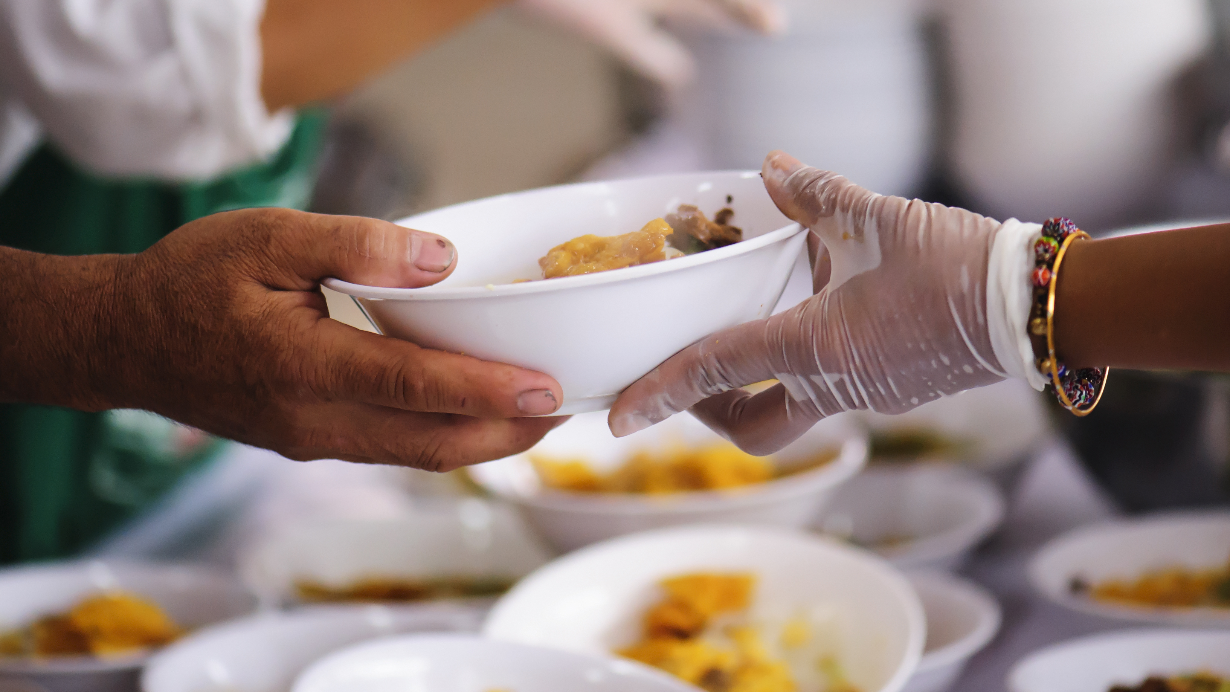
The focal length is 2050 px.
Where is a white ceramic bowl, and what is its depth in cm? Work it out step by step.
Pixel: (596, 302)
Endpoints: (332, 312), (803, 249)
Size in pixels = √((803 − 332)² + (312 − 249)²) = 475 px
True size ≈ 16.3 cm
Distance = focal length × true size / size in pixels = 2050 × 16.3 / 475 = 70.3 cm
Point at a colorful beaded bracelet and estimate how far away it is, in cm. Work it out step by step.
Pixel: (1044, 313)
Endpoints: (1044, 223), (1074, 414)
Size in pixels = √((1074 − 1044)² + (414 − 223)²) = 193 px
True size ≈ 6.4 cm
Distance = focal length × true size / size in pixels = 2050 × 6.4 / 193 = 68.0 cm
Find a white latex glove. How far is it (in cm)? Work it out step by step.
Pixel: (858, 320)
Endpoints: (611, 425), (1037, 233)
Size in pixels = √((1037 − 611)² + (425 − 233)²) = 467 px
True size ≈ 15.9 cm
Distance = focal length × true size / size in pixels = 2050 × 15.9 / 467 = 69.8 cm
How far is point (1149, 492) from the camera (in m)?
1.00
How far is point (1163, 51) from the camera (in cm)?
130.4
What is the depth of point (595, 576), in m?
0.91
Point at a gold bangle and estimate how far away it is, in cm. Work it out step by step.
Pixel: (1053, 366)
Endpoints: (1058, 244), (1077, 414)
Size in pixels = √((1077 − 1058)² + (414 − 244)²) = 171 px
True size ≈ 5.8 cm
Distance = focal length × true size / size in pixels = 2050 × 5.8 / 171 = 69.5 cm
